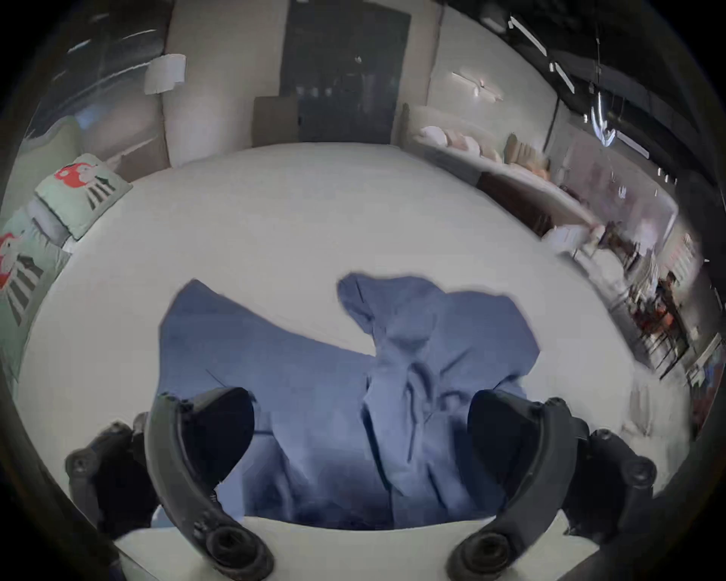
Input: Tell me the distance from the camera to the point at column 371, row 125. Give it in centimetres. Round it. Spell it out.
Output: Two hundred twenty-two centimetres.
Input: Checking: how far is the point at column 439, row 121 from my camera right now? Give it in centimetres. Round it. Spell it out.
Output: Two hundred sixteen centimetres.
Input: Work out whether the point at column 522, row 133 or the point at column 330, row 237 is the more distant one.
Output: The point at column 522, row 133.
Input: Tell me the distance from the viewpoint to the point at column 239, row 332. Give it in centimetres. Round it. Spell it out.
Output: Eighteen centimetres.
